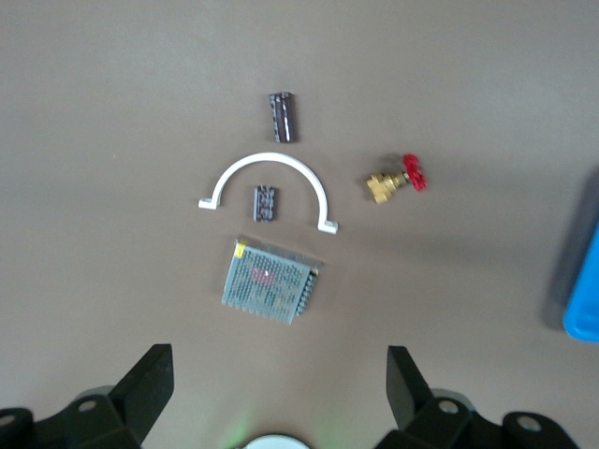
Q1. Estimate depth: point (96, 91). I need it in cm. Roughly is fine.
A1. It's roughly 49 cm from the lens.

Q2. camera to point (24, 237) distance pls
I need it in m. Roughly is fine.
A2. 0.57 m.

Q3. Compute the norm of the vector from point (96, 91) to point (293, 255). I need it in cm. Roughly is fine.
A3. Roughly 36 cm.

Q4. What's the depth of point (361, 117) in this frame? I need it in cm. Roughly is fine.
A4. About 48 cm.

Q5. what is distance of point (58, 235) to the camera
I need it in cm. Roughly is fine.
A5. Looks like 56 cm.

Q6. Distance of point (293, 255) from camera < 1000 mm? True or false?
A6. True

